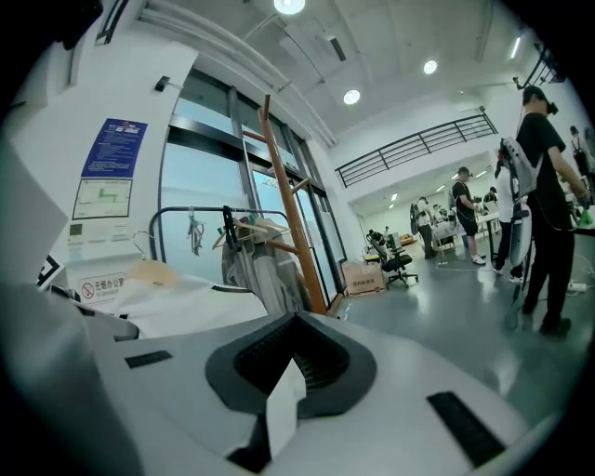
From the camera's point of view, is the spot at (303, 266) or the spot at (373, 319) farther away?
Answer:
the spot at (373, 319)
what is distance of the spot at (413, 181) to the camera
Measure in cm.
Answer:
363 centimeters
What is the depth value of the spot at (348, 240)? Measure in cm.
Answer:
353 centimeters
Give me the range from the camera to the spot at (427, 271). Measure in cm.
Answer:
244 centimeters
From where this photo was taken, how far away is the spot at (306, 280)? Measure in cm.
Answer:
38 centimeters
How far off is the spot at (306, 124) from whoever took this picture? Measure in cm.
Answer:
341 centimeters
